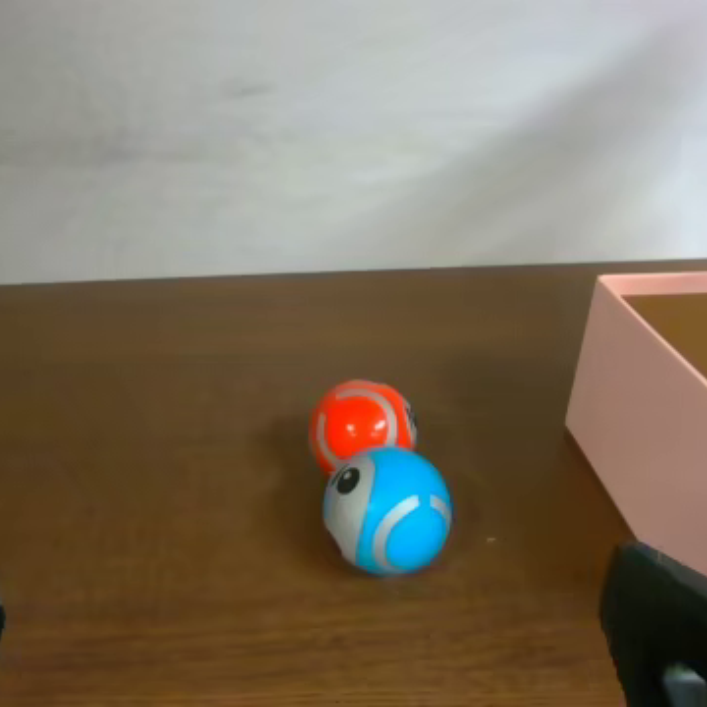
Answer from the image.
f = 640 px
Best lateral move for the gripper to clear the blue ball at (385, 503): left.
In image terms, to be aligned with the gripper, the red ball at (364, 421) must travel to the left.
